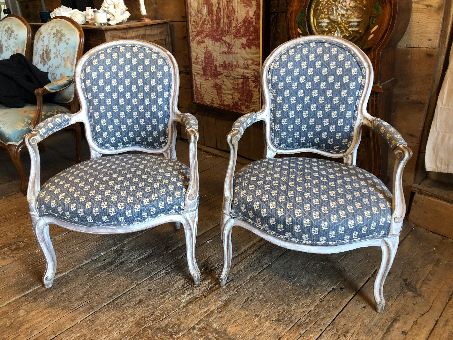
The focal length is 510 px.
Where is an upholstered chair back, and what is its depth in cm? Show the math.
Pixel: (315, 95)
Endpoints: (309, 147), (322, 39)
Span in pixels = sqrt((322 - 309)^2 + (147 - 39)^2) = 109 px
Actual span ≈ 43.5 cm
Distance = focal length * actual span / span in pixels = 510 * 43.5 / 109 = 203.5 cm
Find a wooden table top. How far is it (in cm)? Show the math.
Pixel: (118, 26)
Endpoints: (30, 24), (170, 20)
Span in pixels = sqrt((170 - 30)^2 + (24 - 20)^2) = 140 px
Actual span ≈ 81.8 cm
Distance = focal length * actual span / span in pixels = 510 * 81.8 / 140 = 298.0 cm
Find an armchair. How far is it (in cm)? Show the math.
Pixel: (314, 185)
Endpoints: (310, 36), (378, 310)
Span in pixels = sqrt((378 - 310)^2 + (310 - 36)^2) = 282 px
Actual span ≈ 106.5 cm
Distance = focal length * actual span / span in pixels = 510 * 106.5 / 282 = 192.6 cm
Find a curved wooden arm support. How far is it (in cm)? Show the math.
Pixel: (398, 179)
Endpoints: (372, 116), (398, 234)
Span in pixels = sqrt((398 - 372)^2 + (234 - 116)^2) = 121 px
Actual span ≈ 41.1 cm
Distance = focal length * actual span / span in pixels = 510 * 41.1 / 121 = 173.2 cm
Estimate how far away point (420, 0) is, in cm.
207.9
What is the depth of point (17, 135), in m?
2.626
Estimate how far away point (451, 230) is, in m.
2.272
